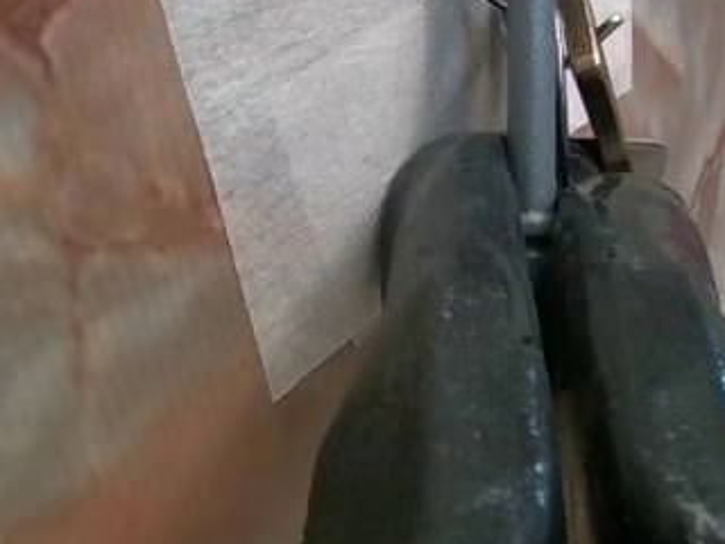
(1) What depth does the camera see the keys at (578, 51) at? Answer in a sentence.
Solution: The keys at (578, 51) appear at a camera distance of 111 mm.
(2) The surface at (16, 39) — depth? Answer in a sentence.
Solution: From the look of it, the surface at (16, 39) is 69 mm from the camera.
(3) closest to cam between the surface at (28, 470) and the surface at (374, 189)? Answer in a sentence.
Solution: Comparing the surface at (28, 470) and the surface at (374, 189), the smaller distance from the camera belongs to the surface at (28, 470).
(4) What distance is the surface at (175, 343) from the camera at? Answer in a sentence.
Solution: Measured from the camera, the surface at (175, 343) is 88 mm away.
